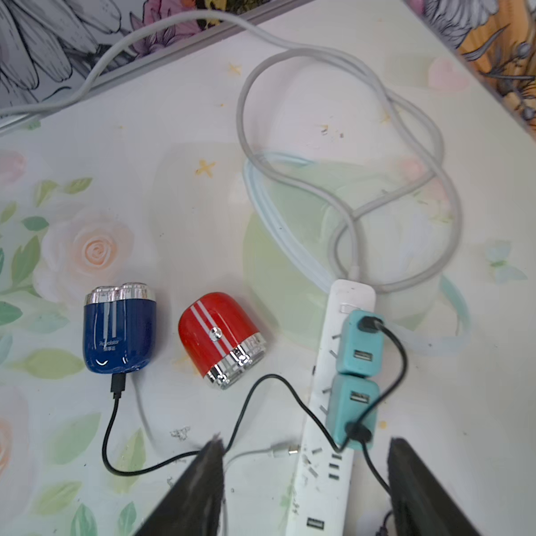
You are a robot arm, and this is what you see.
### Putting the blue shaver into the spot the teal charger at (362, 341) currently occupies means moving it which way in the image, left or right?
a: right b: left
a

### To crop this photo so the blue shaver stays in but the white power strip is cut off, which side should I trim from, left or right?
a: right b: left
a

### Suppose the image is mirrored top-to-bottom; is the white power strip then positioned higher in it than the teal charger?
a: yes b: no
a

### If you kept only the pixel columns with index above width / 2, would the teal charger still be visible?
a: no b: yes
b

